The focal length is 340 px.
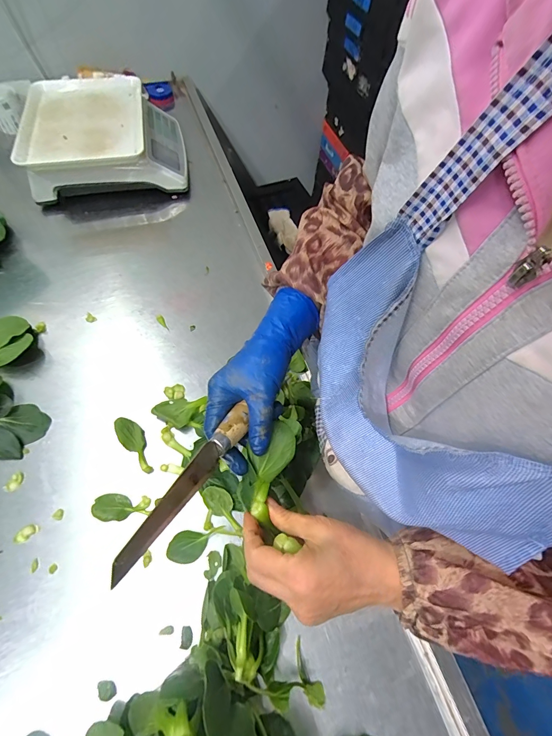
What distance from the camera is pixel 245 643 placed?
0.986 feet

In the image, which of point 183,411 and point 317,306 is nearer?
point 317,306

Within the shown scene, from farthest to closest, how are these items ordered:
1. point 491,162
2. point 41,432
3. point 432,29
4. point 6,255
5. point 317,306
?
1. point 6,255
2. point 41,432
3. point 317,306
4. point 432,29
5. point 491,162

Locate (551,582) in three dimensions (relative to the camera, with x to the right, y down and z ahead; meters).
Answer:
(0.186, 0.145, 0.228)

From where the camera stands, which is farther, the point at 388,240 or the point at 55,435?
the point at 55,435

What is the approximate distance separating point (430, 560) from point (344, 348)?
0.538 ft

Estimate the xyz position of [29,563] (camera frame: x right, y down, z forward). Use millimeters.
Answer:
(-266, 210, 358)

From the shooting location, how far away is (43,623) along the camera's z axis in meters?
0.337

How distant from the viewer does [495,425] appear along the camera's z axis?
182mm

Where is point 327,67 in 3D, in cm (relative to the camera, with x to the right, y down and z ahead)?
(14.2, -83.5, 95.0)

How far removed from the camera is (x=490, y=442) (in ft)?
0.619

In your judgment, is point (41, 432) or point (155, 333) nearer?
point (41, 432)

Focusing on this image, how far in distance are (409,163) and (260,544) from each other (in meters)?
0.283

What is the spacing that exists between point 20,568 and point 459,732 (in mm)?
463

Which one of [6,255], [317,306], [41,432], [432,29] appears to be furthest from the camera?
[6,255]

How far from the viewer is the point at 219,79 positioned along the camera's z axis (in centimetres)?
90.7

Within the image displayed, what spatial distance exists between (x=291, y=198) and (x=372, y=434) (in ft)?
3.250

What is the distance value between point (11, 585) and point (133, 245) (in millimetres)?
538

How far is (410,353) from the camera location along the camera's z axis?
22.7 cm

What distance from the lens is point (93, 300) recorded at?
1.741 ft

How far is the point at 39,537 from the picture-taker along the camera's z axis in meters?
0.372

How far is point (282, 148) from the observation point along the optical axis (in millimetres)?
1097

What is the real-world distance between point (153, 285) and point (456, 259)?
49.0 cm
